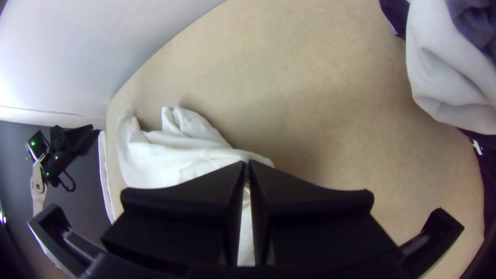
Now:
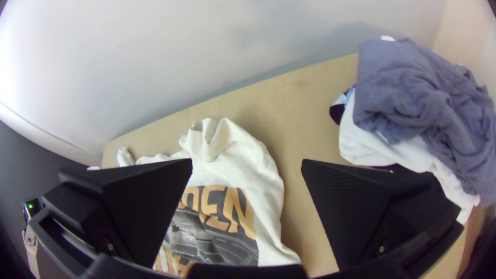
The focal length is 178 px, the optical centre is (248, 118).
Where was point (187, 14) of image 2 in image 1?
out of view
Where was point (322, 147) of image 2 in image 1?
[368, 78]
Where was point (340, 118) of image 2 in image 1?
[405, 19]
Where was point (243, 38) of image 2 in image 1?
out of view
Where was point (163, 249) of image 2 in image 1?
hidden
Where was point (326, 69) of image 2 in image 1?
out of view
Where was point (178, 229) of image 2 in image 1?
hidden
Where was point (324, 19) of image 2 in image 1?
out of view
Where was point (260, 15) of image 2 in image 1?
out of view
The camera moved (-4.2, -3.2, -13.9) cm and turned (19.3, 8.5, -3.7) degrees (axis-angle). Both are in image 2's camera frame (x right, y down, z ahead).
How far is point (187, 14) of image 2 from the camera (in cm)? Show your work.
In image 1: out of view, so can't triangulate
Estimated depth ≈ 27.7 cm
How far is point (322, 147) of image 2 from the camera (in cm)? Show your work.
In image 1: (368, 78)
Lens distortion: too large to triangulate
Estimated depth ≈ 28.3 cm
